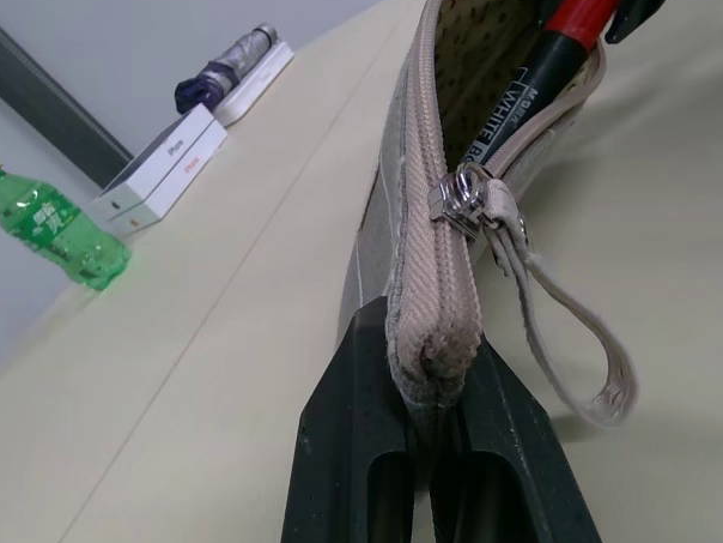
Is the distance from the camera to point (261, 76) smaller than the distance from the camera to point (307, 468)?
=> No
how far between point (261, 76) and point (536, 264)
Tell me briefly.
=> Around 26.9 in, point to point.
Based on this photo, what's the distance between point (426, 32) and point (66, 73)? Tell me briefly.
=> Approximately 37.0 in.
